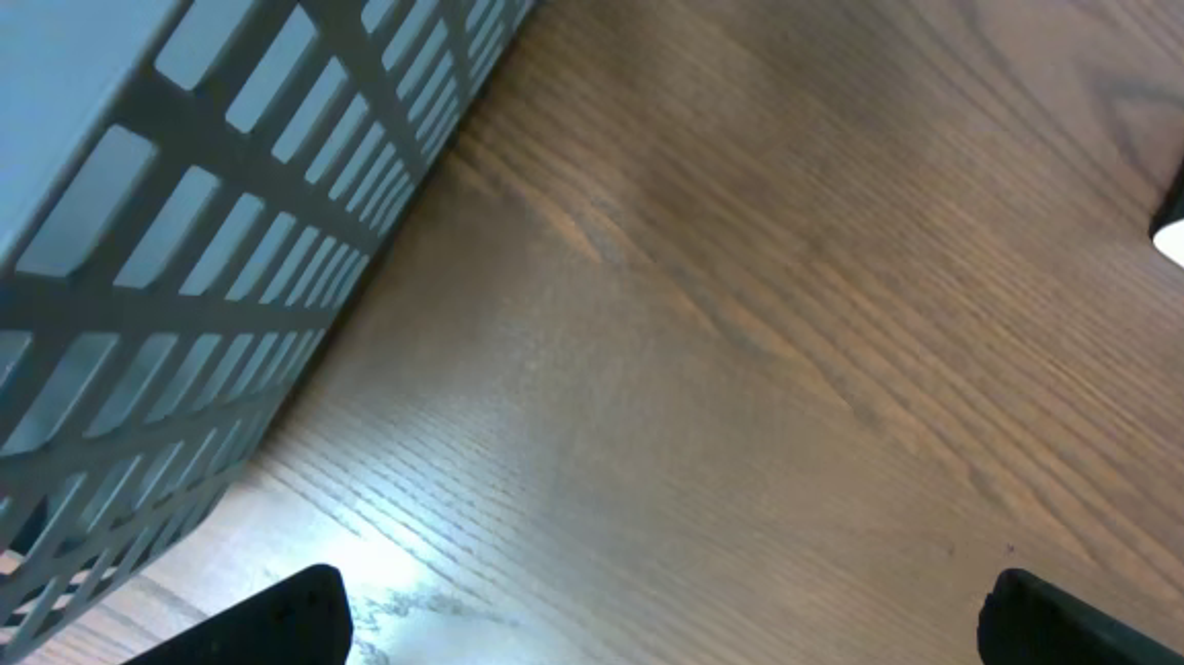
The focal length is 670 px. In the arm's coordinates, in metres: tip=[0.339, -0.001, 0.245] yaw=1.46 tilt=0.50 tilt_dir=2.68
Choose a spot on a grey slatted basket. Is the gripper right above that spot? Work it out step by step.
Grey slatted basket: at (198, 243)
Going straight down, the gripper lands at: (567, 439)
Error right in the image ≈ -0.090 m
Error up in the image ≈ 0.060 m
Image right, in the arm's axes = (cos(yaw), sin(yaw)) = (cos(1.46), sin(1.46)) = (0.111, 0.994)
Image up, in the arm's axes = (-sin(yaw), cos(yaw)) = (-0.994, 0.111)
Move = error right * image right + error up * image up = -0.090 * (0.111, 0.994) + 0.060 * (-0.994, 0.111) = (-0.070, -0.083) m
Target = tip + move = (0.339, -0.001) + (-0.070, -0.083) = (0.269, -0.084) m
Length of the move = sqrt((-0.070)^2 + (-0.083)^2) = 0.109 m
Lined up (within 0.02 m)? 0.109 >= 0.02, so no
